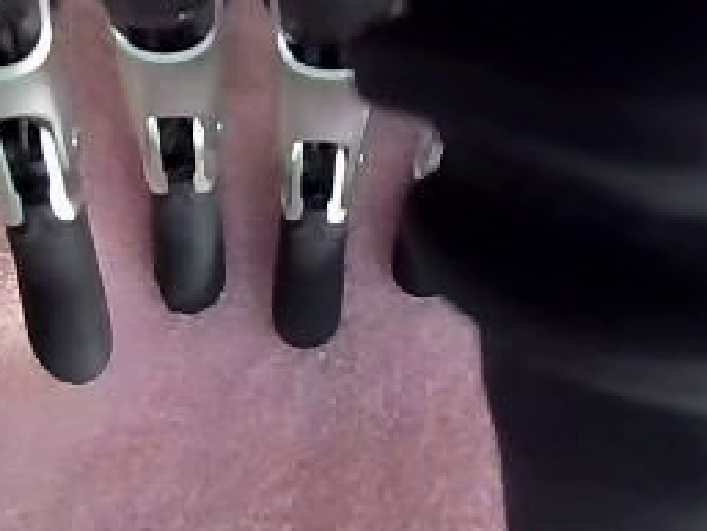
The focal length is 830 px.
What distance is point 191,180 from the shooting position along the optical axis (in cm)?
14.3

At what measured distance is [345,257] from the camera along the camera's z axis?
15.6 centimetres

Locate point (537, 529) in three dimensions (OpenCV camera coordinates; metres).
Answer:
(0.016, 0.023, 0.072)

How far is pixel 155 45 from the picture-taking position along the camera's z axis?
0.129m

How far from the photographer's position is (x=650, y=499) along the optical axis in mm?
62

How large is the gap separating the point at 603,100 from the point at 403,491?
0.404 ft

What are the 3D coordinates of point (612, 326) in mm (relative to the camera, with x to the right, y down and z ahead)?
(18, 4, 59)

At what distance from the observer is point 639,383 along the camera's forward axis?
0.060 m

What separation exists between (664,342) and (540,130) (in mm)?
17

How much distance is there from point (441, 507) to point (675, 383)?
0.376ft

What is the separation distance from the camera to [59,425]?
0.169 m

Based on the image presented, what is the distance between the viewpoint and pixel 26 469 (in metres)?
0.170

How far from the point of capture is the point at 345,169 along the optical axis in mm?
149

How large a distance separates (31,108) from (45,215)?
0.057 feet

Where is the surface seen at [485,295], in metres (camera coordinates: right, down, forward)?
(0.010, 0.003, 0.065)

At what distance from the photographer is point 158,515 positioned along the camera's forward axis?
0.169 meters
